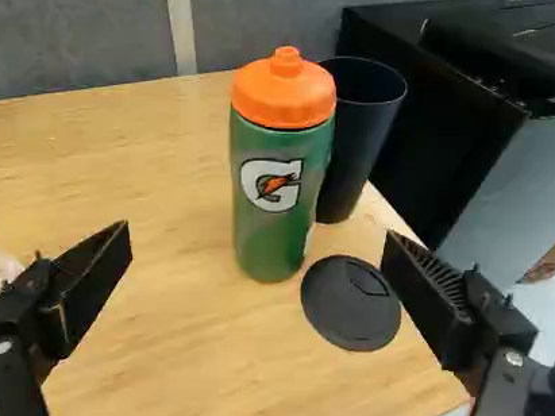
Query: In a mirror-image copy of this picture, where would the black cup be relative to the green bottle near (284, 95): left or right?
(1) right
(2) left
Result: (2) left
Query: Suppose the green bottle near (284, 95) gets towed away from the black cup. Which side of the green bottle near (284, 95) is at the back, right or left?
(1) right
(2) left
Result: (1) right
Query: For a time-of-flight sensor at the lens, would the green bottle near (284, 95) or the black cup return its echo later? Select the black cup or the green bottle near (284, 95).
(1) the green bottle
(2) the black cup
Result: (2) the black cup
